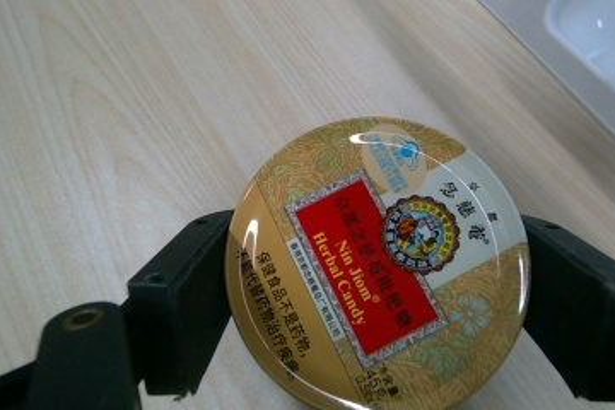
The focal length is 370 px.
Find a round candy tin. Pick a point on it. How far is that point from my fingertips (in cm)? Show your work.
Where the fingertips would meet: at (361, 226), depth ≈ 11.2 cm
Round candy tin: at (376, 258), depth ≈ 7.8 cm
Forward = object depth - fingertip depth = 7.8 - 11.2 = -3.4 cm
Right of the fingertips ≈ 0.0 cm
Down from the fingertips ≈ 0.5 cm
Straight-line distance = sqrt(forward^2 + right^2 + down^2) = sqrt((-3.4)^2 + 0.0^2 + 0.5^2) = 3.4 cm
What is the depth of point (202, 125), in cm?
14.7
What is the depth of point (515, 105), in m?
0.145
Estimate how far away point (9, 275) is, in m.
0.132
